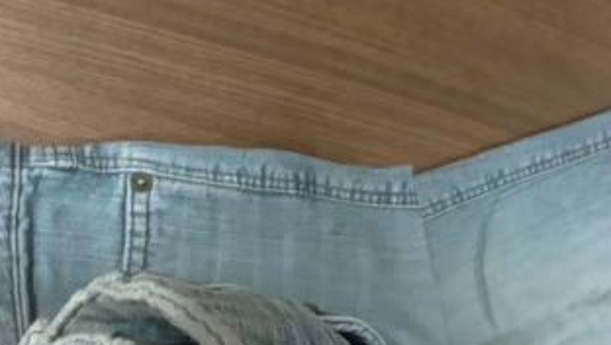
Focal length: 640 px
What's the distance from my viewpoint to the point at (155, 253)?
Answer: 294 millimeters
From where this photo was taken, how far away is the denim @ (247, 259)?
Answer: 306 millimeters
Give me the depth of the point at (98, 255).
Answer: 287 millimeters
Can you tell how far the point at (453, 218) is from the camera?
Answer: 340 millimeters
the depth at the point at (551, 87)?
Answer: 367 millimeters
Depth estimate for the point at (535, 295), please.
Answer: 349 millimeters
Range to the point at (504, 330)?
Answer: 341 millimeters
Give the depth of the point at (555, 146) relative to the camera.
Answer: 363 millimeters
